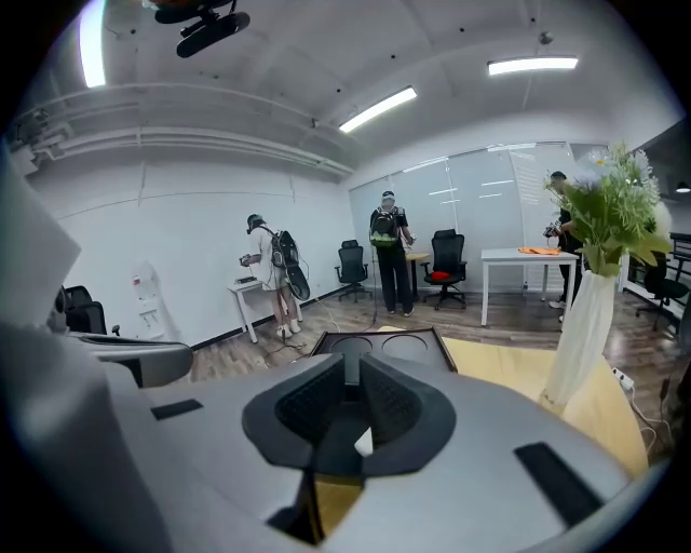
Using depth, how far is the point at (462, 238) from the point at (492, 191)?
Options: 3.3ft | 1.6ft | 6.6ft
=> 3.3ft
How far is the point at (294, 333) from where the picture was taken?
Options: 10.2ft | 6.8ft | 4.5ft
=> 6.8ft
I want the one farther from the camera, the point at (458, 272) or the point at (293, 218).
Options: the point at (293, 218) | the point at (458, 272)
=> the point at (293, 218)
What is the distance between the camera and the point at (492, 191)?
Options: 4.3ft | 6.5ft | 9.7ft
=> 6.5ft
